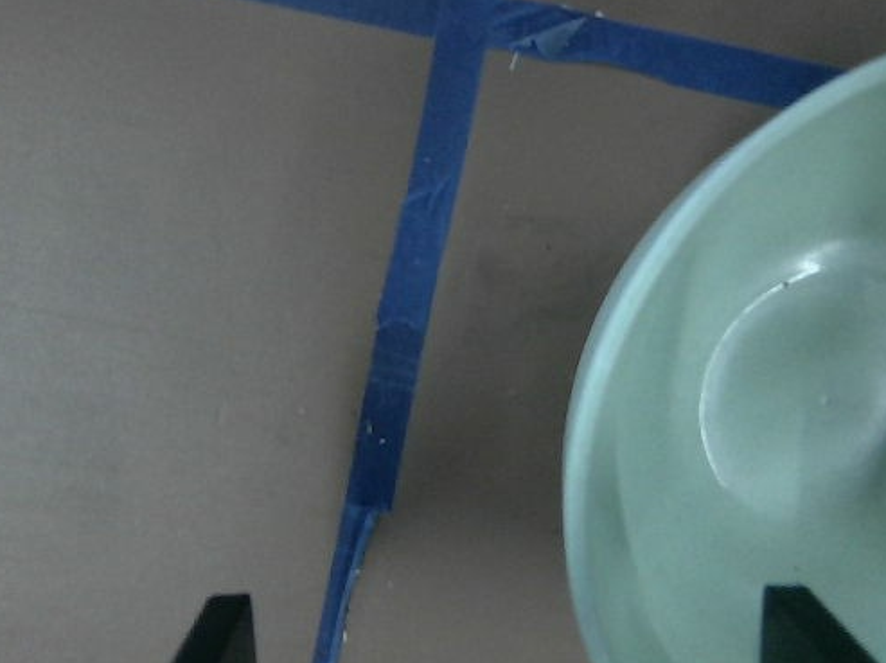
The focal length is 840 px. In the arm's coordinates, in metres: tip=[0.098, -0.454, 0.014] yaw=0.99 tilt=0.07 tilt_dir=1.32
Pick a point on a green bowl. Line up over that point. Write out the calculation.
Green bowl: pixel (789, 415)
Where the gripper would land: (488, 563)
Gap right in the image ≈ 0.064 m
Gap up in the image ≈ 0.031 m
Image right, in the arm's axes = (cos(yaw), sin(yaw)) = (cos(0.99), sin(0.99)) = (0.549, 0.836)
Image up, in the arm's axes = (-sin(yaw), cos(yaw)) = (-0.836, 0.549)
Move = gap right · image right + gap up · image up = 0.064 · (0.549, 0.836) + 0.031 · (-0.836, 0.549) = (0.009, 0.071) m
Goal = tip + move = (0.098, -0.454) + (0.009, 0.071) = (0.107, -0.383) m
Length of the move = √(0.009² + 0.071²) = 0.072 m
Lined up to begin with (within 0.02 m)? 0.072 ≥ 0.02, so no
